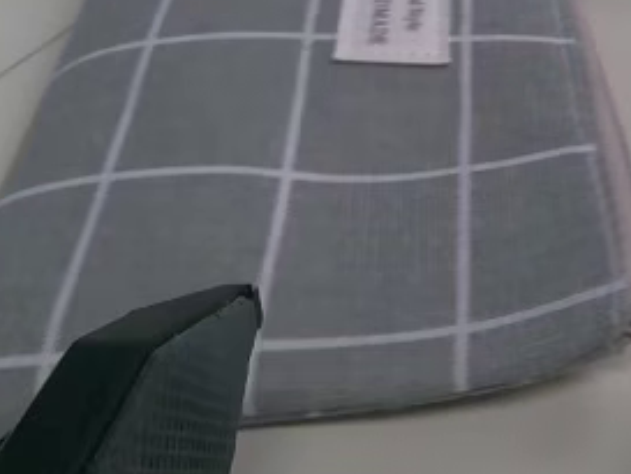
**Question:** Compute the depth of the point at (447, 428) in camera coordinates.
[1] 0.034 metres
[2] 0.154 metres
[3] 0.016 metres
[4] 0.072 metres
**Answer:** 2

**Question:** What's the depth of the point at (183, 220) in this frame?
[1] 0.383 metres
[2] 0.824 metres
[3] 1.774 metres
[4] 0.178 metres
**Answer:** 4

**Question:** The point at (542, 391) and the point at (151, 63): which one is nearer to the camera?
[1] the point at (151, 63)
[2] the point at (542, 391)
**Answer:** 2

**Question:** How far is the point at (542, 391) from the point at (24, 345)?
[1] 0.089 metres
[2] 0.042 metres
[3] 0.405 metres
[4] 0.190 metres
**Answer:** 1

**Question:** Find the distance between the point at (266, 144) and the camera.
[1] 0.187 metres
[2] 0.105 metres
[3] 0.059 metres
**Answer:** 1

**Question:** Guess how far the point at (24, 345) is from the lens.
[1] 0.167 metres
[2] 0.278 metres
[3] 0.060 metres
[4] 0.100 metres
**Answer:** 1

